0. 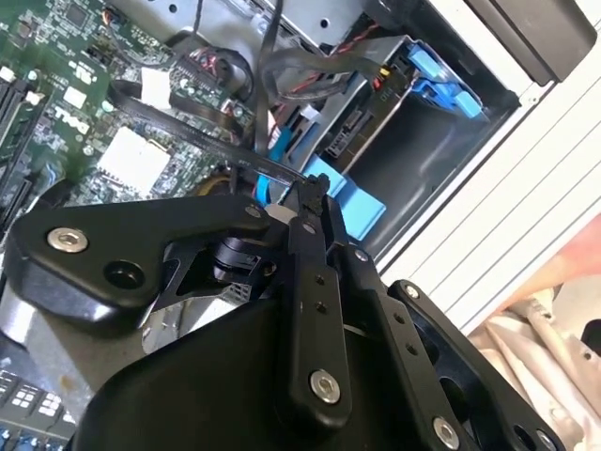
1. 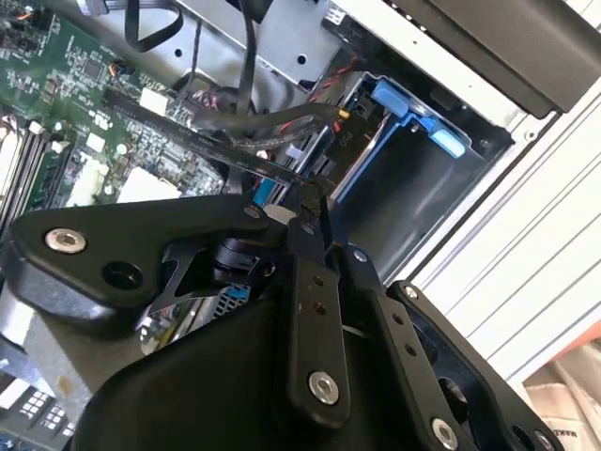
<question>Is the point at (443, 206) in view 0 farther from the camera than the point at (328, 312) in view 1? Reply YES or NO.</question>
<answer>YES</answer>
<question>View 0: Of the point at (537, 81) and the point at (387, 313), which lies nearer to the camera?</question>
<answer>the point at (387, 313)</answer>
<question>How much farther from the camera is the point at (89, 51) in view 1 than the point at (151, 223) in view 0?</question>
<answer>20.0 cm</answer>
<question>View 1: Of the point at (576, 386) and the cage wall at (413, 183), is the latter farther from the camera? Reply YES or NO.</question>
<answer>NO</answer>
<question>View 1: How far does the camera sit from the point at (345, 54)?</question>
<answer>approximately 20.6 cm</answer>
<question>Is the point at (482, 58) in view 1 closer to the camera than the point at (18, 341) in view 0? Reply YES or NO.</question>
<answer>NO</answer>
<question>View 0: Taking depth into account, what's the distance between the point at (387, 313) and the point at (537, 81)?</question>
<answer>approximately 15.9 cm</answer>
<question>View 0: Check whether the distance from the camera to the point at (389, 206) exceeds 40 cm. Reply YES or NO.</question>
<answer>NO</answer>
